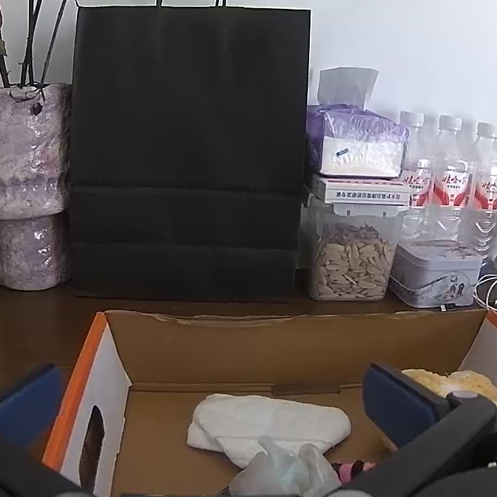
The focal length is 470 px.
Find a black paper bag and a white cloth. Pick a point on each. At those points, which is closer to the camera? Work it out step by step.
Black paper bag: at (186, 158), depth ≈ 49.1 cm
White cloth: at (228, 423), depth ≈ 31.1 cm
Compare the depths: 31.1 < 49.1
Answer: white cloth
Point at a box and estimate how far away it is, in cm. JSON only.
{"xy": [144, 372], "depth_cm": 36.0}
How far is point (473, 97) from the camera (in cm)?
57.5
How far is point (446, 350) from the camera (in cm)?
36.8
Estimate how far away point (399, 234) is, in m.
0.527
